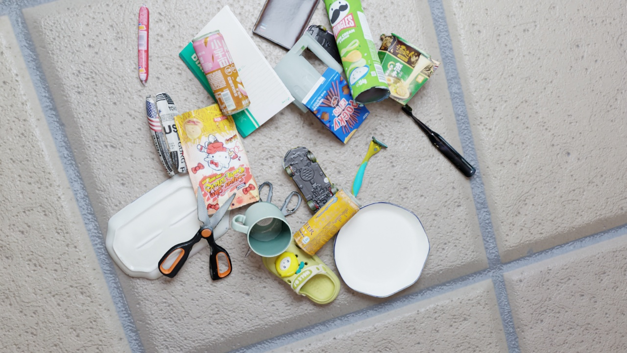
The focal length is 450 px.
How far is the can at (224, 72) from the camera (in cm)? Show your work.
Opposite edges: (205, 34), (238, 112)
Physical size ~ 15.7 cm
Apparent size = sqrt((238 - 205)**2 + (112 - 34)**2) = 85 px
Distance from the camera = focal length * physical size / apparent size = 450 * 15.7 / 85 = 83.1 cm
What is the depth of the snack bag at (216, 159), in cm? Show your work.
Opposite edges: (199, 108), (232, 209)
Physical size ~ 20.9 cm
Apparent size = sqrt((232 - 199)**2 + (209 - 108)**2) = 106 px
Distance from the camera = focal length * physical size / apparent size = 450 * 20.9 / 106 = 88.7 cm
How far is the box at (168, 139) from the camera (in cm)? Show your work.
Opposite edges: (158, 93), (172, 175)
Physical size ~ 16.2 cm
Apparent size = sqrt((172 - 158)**2 + (175 - 93)**2) = 83 px
Distance from the camera = focal length * physical size / apparent size = 450 * 16.2 / 83 = 87.8 cm
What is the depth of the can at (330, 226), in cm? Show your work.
Opposite edges: (301, 248), (354, 196)
Physical size ~ 15.0 cm
Apparent size = sqrt((354 - 301)**2 + (248 - 196)**2) = 74 px
Distance from the camera = focal length * physical size / apparent size = 450 * 15.0 / 74 = 91.2 cm
